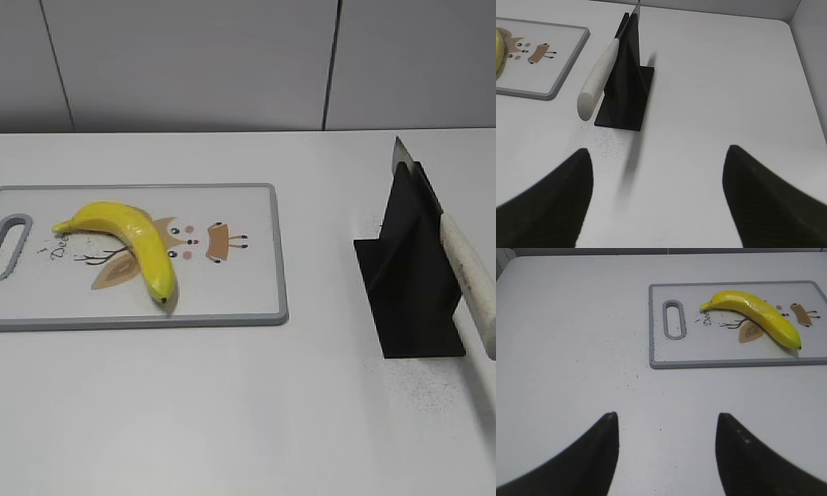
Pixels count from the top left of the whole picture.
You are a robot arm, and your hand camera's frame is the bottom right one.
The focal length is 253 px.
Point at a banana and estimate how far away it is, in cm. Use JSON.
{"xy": [757, 312], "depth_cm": 45.1}
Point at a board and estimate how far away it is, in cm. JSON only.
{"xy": [718, 363], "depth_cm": 41.4}
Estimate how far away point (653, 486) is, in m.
0.31
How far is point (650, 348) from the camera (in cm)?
44.1
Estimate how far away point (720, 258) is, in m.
0.62
